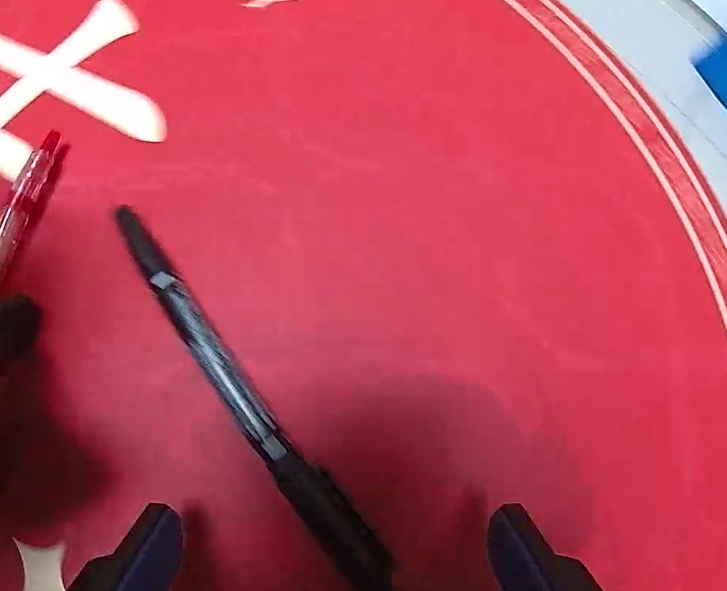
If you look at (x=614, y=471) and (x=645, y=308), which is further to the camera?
(x=645, y=308)

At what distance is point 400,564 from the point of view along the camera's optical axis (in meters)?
0.13

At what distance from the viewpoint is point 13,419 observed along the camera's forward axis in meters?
0.13

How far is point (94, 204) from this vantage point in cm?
16.0

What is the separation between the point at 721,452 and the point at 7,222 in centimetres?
29.8

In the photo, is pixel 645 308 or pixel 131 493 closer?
pixel 131 493

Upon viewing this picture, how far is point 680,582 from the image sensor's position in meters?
0.14

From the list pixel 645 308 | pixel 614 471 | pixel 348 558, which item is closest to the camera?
pixel 348 558

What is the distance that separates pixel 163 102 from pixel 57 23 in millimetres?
107

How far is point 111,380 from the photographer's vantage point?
0.462 ft

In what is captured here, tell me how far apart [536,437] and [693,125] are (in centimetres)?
20.2

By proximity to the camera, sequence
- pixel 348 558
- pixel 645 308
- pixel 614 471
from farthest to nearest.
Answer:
1. pixel 645 308
2. pixel 614 471
3. pixel 348 558

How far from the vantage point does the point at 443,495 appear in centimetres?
14.2

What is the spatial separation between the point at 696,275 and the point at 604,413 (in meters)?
0.09

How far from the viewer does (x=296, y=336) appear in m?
0.15

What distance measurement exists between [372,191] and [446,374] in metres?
0.07

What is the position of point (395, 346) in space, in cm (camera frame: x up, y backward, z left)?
(-1.6, -15.5, -1.0)

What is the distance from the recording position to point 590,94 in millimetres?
205

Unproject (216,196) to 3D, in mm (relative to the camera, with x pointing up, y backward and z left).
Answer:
(36, -165, 51)

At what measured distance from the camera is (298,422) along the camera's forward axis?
0.14 m

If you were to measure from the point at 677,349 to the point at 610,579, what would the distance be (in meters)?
0.10

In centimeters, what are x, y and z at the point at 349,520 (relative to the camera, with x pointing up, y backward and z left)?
(-6.5, -12.9, 0.4)

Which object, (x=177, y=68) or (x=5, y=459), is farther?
(x=177, y=68)
